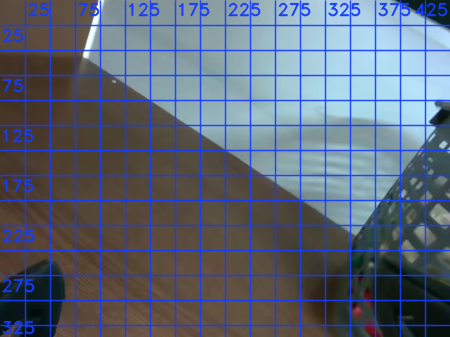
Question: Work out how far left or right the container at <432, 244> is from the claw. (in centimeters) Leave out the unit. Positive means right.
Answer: 18.4

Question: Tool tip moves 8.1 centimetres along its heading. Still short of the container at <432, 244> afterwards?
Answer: yes

